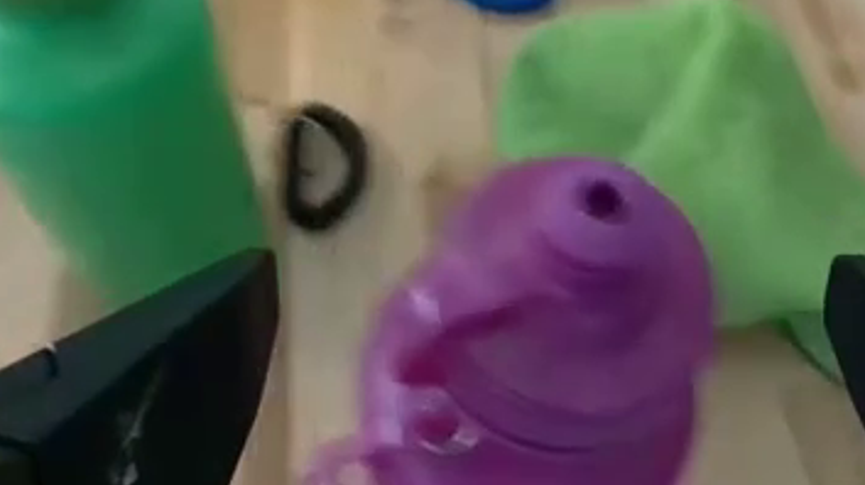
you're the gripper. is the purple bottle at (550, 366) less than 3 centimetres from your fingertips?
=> yes
